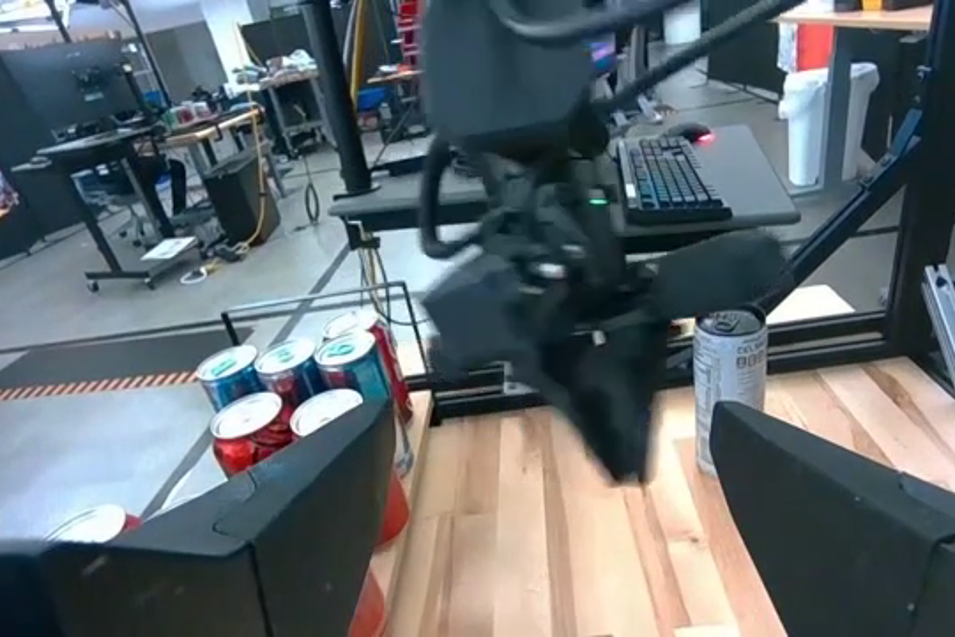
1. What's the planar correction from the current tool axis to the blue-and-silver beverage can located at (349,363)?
13.5 cm to the left, 13.3 cm down
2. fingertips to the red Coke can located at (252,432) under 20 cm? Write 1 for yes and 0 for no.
0
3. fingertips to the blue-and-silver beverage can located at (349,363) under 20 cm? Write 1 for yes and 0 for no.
0
